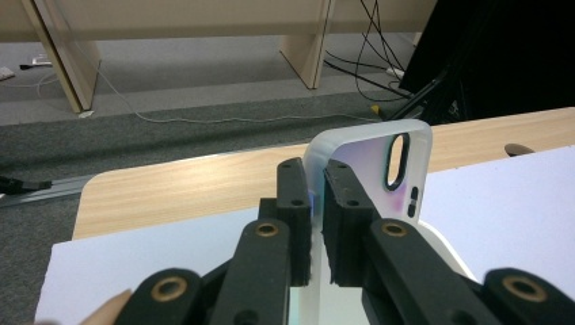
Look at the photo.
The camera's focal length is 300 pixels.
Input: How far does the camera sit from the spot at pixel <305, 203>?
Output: Approximately 3 in
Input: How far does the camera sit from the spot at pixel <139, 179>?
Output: Approximately 13 in
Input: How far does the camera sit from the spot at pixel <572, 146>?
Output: Approximately 17 in
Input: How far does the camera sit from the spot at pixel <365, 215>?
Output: Approximately 3 in
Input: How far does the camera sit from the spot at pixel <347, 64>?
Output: Approximately 76 in
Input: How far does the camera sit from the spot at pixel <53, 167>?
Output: Approximately 43 in
